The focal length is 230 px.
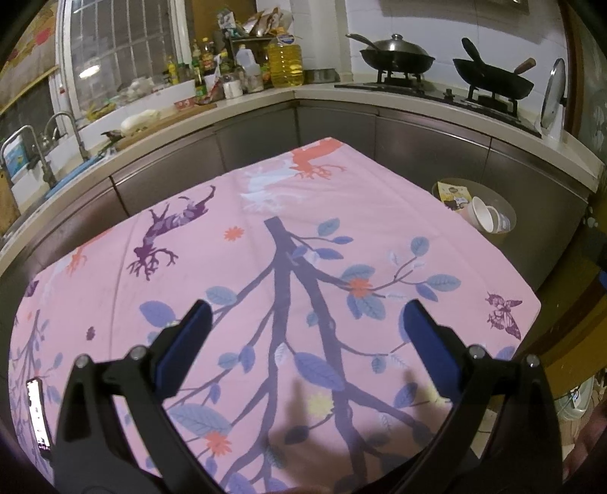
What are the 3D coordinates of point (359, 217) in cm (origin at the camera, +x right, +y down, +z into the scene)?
(7.9, -3.4, 34.5)

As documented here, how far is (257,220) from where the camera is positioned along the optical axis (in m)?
0.361

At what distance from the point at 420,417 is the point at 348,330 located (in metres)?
0.120

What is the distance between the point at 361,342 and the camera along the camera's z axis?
215 mm

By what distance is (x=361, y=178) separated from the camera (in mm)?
423

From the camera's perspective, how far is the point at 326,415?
0.167 m

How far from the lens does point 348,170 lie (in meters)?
0.451

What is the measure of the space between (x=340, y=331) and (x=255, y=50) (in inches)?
51.94

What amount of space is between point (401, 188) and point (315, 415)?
368 millimetres

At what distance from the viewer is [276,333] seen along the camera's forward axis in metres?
0.229

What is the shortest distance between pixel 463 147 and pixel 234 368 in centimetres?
71.5

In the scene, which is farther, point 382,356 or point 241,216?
point 241,216

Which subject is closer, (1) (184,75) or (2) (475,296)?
(2) (475,296)

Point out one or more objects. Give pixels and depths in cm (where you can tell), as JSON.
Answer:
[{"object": "window", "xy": [114, 49]}, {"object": "pink cloth", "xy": [266, 266], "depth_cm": 29.2}]

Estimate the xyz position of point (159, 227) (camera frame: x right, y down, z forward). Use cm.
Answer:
(-28.1, -2.6, 38.3)

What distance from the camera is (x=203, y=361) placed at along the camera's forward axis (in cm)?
20.6

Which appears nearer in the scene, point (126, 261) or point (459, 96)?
point (126, 261)

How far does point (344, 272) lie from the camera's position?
276 mm
